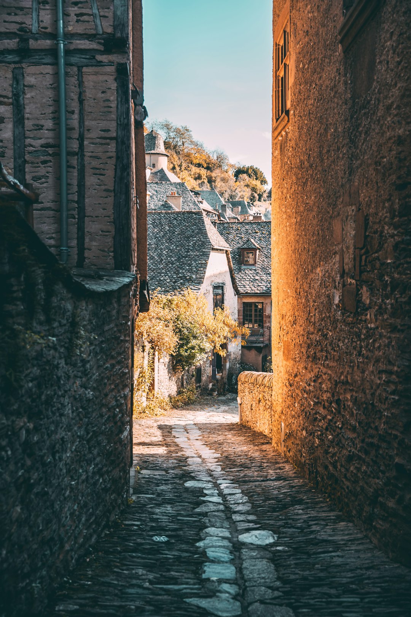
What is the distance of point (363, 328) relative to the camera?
182 inches

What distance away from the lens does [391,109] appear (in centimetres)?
395

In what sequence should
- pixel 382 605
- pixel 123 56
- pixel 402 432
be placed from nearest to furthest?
pixel 382 605
pixel 402 432
pixel 123 56

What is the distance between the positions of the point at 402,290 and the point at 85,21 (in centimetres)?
522

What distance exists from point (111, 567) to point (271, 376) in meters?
7.33

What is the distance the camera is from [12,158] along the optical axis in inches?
261

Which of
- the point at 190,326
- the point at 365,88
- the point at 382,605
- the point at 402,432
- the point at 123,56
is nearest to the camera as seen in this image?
the point at 382,605

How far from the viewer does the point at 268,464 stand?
7.93 metres

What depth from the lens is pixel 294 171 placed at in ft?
24.7

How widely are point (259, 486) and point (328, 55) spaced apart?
5.01 meters

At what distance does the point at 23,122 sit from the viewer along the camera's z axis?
6.61m

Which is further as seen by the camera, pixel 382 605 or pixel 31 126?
pixel 31 126

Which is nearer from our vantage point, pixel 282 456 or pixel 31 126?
pixel 31 126

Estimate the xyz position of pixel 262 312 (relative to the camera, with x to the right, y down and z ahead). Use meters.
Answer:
(3.05, 0.22, 29.14)

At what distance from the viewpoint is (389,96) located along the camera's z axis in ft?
13.1

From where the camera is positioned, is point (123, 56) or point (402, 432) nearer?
point (402, 432)

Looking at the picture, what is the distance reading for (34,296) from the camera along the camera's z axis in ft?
9.87

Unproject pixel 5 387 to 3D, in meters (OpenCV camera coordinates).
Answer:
(-0.96, 0.38, 2.61)

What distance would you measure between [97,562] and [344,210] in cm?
372

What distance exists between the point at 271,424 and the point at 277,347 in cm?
210

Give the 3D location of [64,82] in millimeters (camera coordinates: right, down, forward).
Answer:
(-1697, -2716, 6477)

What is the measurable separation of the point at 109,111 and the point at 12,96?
118 centimetres

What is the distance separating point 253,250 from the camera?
1177 inches
